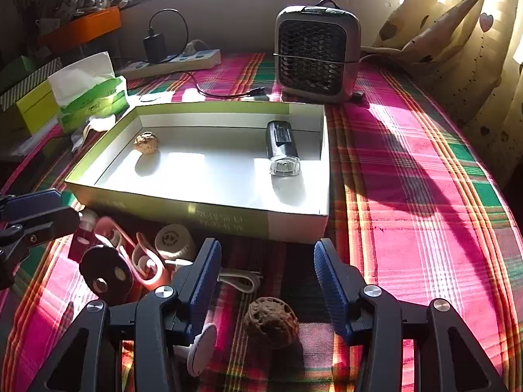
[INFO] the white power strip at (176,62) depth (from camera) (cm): 46
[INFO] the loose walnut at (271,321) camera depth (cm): 11
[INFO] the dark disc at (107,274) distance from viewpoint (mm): 133
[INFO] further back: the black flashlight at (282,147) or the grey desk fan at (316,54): grey desk fan
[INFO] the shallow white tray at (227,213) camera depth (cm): 16
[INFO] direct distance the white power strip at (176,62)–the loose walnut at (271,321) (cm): 52
